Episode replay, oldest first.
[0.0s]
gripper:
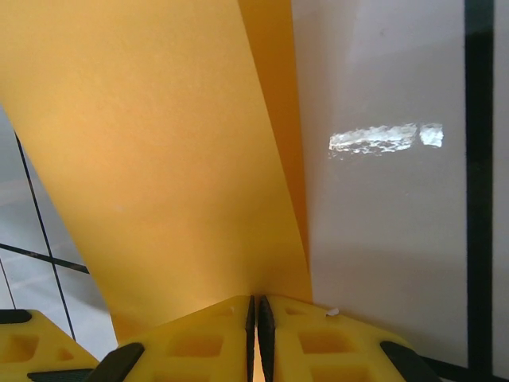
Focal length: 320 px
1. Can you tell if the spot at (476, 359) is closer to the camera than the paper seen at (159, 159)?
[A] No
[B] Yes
B
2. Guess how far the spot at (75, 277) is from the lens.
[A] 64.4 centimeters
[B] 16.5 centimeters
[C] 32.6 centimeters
B
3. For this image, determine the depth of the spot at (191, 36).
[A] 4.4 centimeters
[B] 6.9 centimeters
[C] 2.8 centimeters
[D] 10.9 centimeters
B
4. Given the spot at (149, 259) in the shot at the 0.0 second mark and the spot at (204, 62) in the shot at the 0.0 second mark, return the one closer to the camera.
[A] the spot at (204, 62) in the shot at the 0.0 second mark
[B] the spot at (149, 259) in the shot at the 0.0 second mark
A
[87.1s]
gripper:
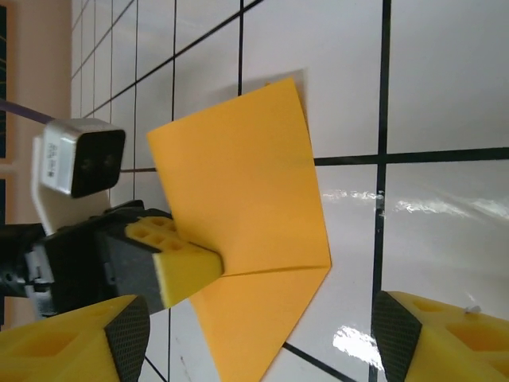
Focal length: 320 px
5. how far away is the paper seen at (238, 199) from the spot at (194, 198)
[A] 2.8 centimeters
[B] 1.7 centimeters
A
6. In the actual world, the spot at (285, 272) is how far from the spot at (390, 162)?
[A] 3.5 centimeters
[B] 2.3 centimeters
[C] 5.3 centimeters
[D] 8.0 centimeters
D
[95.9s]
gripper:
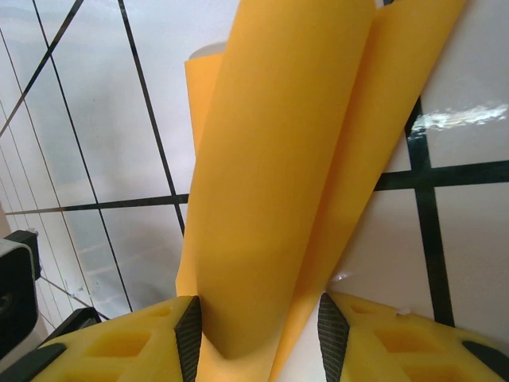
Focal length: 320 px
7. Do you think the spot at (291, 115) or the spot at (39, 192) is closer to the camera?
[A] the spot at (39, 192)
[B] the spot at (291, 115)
B
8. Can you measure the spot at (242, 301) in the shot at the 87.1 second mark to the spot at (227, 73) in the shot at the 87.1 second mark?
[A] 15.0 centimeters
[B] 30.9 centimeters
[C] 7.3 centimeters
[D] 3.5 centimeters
A
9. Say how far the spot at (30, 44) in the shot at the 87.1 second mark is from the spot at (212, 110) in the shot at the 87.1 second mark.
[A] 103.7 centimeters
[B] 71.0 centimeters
B
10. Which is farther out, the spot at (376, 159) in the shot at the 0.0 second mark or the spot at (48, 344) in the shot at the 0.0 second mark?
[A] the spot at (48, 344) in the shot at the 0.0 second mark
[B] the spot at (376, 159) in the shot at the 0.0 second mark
A
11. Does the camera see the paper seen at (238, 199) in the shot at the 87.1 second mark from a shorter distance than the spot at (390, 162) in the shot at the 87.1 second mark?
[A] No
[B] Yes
A
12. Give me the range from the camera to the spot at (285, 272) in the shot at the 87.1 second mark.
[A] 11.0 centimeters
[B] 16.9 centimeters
B
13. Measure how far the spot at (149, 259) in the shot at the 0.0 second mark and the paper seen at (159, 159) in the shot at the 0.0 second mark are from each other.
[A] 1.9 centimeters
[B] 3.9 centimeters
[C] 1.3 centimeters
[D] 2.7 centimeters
B
